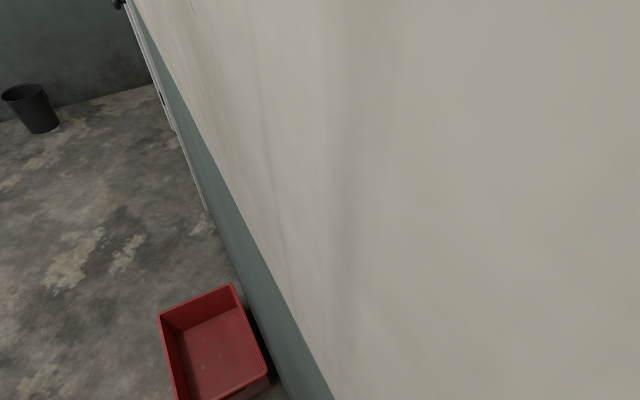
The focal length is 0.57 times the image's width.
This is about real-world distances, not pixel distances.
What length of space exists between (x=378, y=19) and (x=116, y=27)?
317.5 cm

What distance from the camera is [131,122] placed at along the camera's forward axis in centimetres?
261.5

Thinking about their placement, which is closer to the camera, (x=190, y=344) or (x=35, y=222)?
(x=190, y=344)

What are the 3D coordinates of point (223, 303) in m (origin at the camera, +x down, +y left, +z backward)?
(0.428, 0.399, -1.531)

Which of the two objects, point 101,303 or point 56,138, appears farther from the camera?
point 56,138

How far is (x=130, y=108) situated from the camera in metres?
2.745

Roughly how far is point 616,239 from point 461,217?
0.096 feet

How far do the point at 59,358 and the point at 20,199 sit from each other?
1.122 m

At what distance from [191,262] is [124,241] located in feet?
1.305

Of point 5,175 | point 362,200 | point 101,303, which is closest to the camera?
point 362,200

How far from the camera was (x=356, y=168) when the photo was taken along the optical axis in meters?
0.113

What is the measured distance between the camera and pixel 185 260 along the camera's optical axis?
177.5 cm

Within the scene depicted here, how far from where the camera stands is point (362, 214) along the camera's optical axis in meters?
0.122

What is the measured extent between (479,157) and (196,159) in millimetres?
1110

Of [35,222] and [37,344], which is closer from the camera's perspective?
[37,344]

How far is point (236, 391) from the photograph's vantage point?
1229 mm

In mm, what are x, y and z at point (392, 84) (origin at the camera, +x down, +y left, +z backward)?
(-25, -16, -81)

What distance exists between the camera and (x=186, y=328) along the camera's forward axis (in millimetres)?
1520

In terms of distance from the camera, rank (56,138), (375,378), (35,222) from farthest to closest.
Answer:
(56,138), (35,222), (375,378)

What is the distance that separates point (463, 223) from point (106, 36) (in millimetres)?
3218

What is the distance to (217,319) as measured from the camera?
1.555 m

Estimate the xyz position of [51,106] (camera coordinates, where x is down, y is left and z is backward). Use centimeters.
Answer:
(-64.4, 185.1, -255.3)

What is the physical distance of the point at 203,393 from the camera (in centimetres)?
135.6
